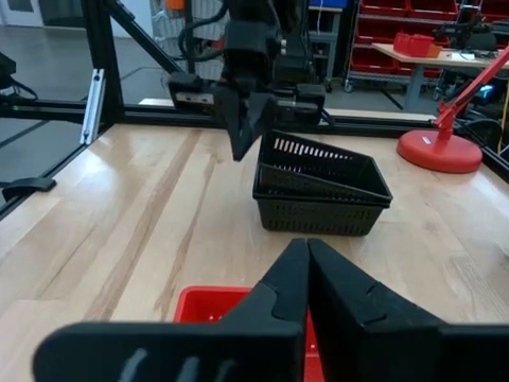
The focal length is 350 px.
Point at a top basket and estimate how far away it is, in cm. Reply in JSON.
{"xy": [287, 175], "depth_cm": 37.6}
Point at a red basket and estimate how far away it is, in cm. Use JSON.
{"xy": [205, 301], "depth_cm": 24.0}
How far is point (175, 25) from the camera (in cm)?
233.5
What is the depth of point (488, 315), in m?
0.32
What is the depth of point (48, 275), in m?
0.34
